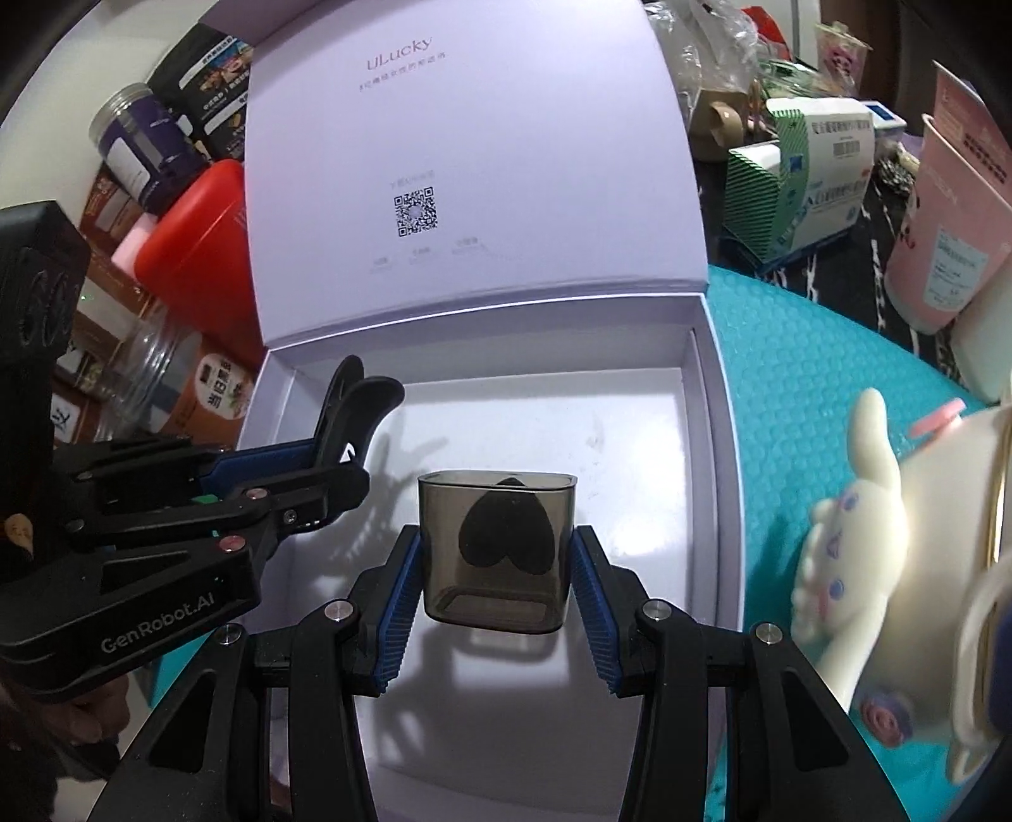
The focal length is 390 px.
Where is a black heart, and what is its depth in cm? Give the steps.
Location: (507, 523)
Endpoints: (462, 524), (553, 537)
Apparent span = √((553 - 462)² + (537 - 524)²) = 92 px
Physical span ≈ 2.5 cm
Depth = focal length × physical span / apparent span = 390 × 2.5 / 92 = 10.6 cm
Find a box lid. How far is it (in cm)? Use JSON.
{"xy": [437, 152], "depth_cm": 12.7}
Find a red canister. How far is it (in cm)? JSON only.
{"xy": [195, 258], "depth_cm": 15.3}
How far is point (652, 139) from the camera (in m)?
0.104
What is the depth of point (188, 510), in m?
0.080
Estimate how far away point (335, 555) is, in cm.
19.2
